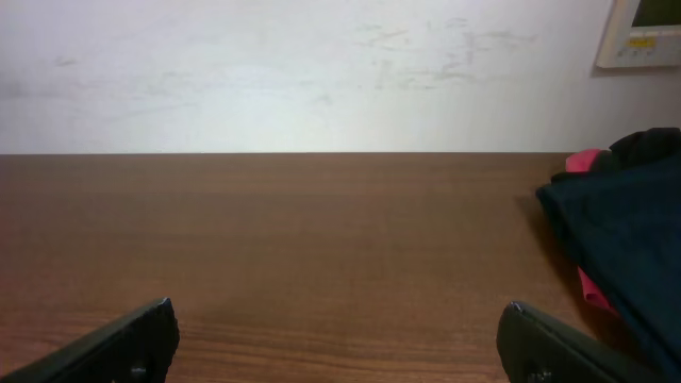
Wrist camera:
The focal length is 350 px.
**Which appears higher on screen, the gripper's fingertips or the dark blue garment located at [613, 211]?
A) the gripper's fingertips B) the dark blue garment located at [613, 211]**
B

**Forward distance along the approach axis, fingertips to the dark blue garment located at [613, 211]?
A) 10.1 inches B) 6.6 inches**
A

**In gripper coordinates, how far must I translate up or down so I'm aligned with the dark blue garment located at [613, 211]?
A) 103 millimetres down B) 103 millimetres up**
A

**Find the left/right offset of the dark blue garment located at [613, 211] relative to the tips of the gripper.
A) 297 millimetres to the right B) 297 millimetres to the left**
A

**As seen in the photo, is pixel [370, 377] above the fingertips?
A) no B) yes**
A

